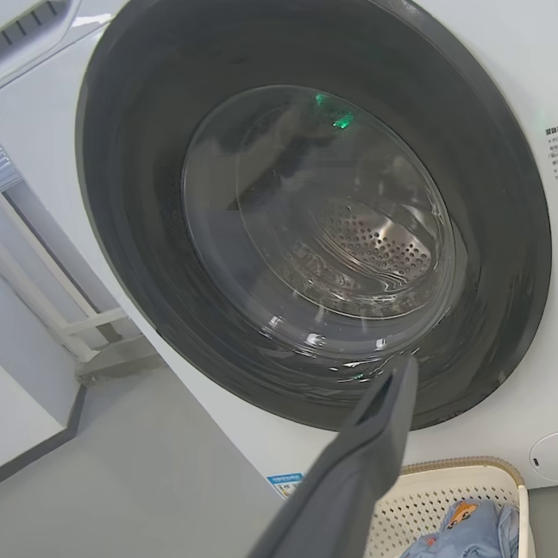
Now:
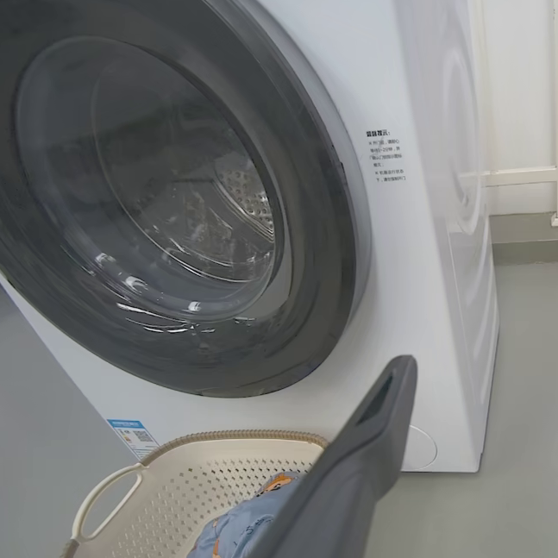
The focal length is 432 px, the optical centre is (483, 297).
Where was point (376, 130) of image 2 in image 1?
[556, 126]
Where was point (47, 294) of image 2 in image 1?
[219, 359]
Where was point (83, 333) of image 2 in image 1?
[256, 392]
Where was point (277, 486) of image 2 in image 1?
[465, 515]
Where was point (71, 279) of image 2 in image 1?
[241, 340]
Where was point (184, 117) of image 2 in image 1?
[345, 158]
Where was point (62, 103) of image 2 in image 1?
[224, 166]
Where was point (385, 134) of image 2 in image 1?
out of view
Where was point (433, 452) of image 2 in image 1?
out of view
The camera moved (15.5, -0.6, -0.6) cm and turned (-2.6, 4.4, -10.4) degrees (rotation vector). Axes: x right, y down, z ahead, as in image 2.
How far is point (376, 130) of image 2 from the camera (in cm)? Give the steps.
Match in image 1: (556, 126)
Lens distortion: small
Without the rotation = (556, 126) rotated by (2.6, -4.4, 10.4) degrees = (555, 119)
Shift in x = 555 - 376 = 179 px
Pixels from centre = 555 - 483 = 72 px
Depth = (focal length · move right - pixels from centre · move ahead) / shift = (432 · 15.5 - 72 · (-0.6)) / 179 = (6696 - (-43.2)) / 179 = 6739.2 / 179 = 37.6 cm
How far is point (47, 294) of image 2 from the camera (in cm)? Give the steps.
Match in image 1: (219, 359)
Lens distortion: too large to triangulate
Depth by eye ≈ 48.0 cm
